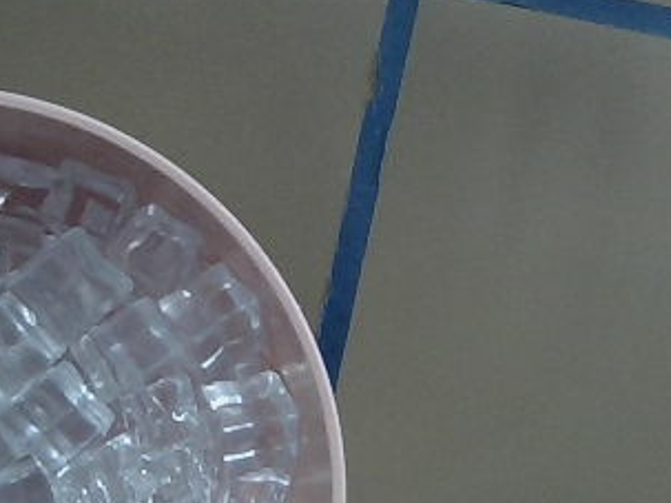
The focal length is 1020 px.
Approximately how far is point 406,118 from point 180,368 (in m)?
0.116

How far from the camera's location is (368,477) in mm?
349

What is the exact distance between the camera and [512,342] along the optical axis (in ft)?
1.149

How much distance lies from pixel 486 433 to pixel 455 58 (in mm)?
127

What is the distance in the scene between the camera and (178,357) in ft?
0.944

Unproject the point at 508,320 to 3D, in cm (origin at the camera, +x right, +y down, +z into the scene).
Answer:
(5.8, 2.3, 35.0)

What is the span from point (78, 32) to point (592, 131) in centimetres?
17.4

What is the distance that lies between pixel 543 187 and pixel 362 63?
74 millimetres

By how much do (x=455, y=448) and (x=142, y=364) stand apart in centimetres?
12.0

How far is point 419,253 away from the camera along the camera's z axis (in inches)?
13.62

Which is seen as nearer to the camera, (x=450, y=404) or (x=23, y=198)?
(x=23, y=198)

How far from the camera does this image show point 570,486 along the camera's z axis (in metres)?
0.355

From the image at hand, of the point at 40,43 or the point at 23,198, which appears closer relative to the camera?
the point at 23,198

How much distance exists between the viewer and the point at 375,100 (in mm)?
342

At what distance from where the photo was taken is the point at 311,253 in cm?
34.3

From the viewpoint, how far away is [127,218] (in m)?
0.292

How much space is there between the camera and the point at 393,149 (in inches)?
13.51

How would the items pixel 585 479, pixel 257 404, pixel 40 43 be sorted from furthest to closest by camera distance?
pixel 585 479, pixel 40 43, pixel 257 404

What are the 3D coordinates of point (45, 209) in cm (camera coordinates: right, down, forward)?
(-8.5, -1.2, 29.5)

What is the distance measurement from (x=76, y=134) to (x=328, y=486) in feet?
0.359

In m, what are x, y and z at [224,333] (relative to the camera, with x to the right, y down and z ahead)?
(-0.032, 0.023, 0.292)

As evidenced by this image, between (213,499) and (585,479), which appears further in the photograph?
(585,479)

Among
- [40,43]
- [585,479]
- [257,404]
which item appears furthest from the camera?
[585,479]
